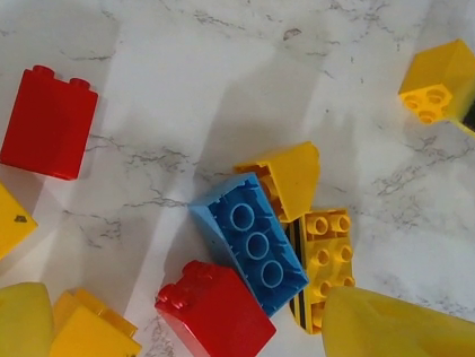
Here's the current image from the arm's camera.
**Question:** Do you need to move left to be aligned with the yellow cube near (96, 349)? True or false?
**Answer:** true

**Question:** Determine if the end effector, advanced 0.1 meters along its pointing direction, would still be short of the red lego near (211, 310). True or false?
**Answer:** false

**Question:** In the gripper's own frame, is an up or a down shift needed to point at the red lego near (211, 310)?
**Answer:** down

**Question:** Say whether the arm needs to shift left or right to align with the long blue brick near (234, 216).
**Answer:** right

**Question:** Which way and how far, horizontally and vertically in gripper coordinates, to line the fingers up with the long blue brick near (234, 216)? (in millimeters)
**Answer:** right 22 millimeters, then down 52 millimeters

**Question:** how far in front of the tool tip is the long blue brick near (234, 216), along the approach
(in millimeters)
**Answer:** 107 millimeters

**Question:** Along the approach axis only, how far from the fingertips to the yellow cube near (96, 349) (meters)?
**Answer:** 0.041 meters

